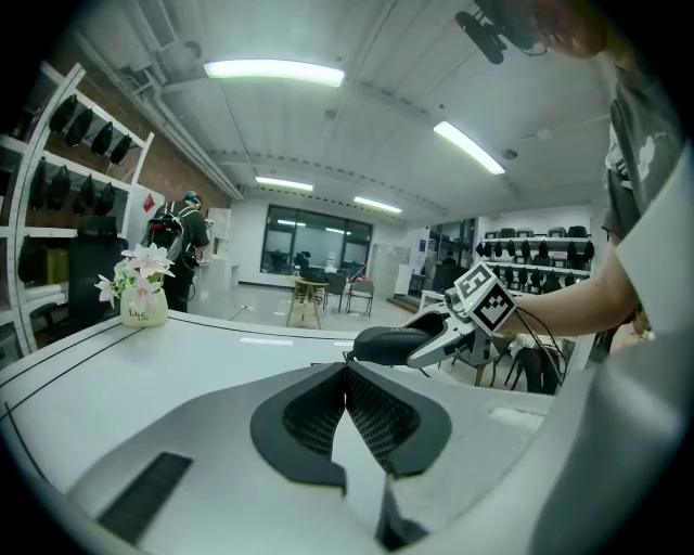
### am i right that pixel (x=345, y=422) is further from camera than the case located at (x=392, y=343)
no

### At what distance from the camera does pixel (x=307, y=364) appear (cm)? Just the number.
28.3

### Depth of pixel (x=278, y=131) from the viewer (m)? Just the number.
1.925

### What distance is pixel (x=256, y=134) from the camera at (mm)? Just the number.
1955

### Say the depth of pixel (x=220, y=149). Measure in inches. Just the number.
86.5

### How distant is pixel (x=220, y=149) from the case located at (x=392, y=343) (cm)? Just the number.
409.2

